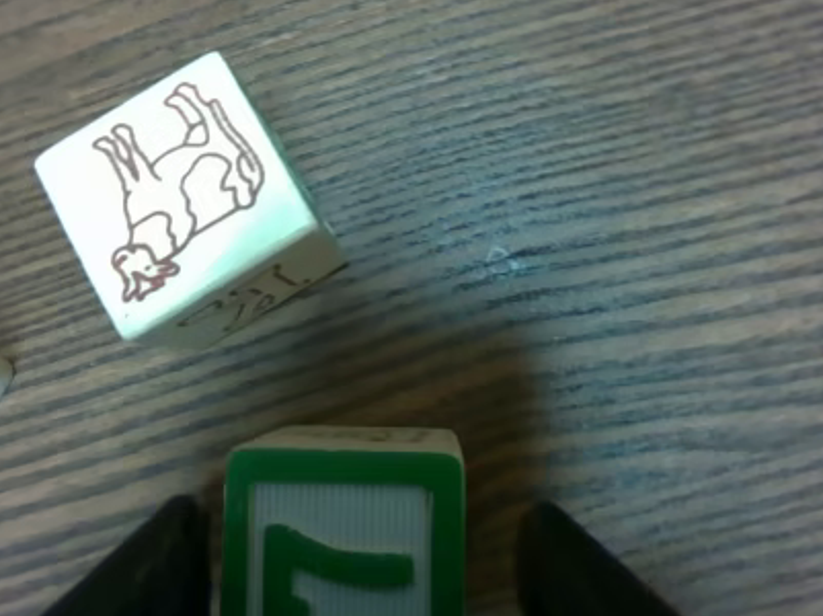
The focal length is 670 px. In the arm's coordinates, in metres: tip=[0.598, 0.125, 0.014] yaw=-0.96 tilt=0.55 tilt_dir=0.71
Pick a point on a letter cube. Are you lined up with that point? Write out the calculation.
Letter cube: pixel (341, 563)
Spot straight below the gripper: (378, 536)
Gap right in the picture ≈ -0.002 m
Gap up in the picture ≈ 0.002 m
Picture right, in the arm's axes = (cos(yaw), sin(yaw)) = (cos(-0.96), sin(-0.96)) = (0.574, -0.819)
Picture up, in the arm's axes = (-sin(yaw), cos(yaw)) = (0.819, 0.574)
Move = gap right * picture right + gap up * picture up = -0.002 * (0.574, -0.819) + 0.002 * (0.819, 0.574) = (0.000, 0.003) m
Goal = tip + move = (0.598, 0.125) + (0.000, 0.003) = (0.598, 0.128) m
Distance to move = sqrt(0.000^2 + 0.003^2) = 0.003 m
Lined up (within 0.02 m)? 0.003 < 0.02, so yes
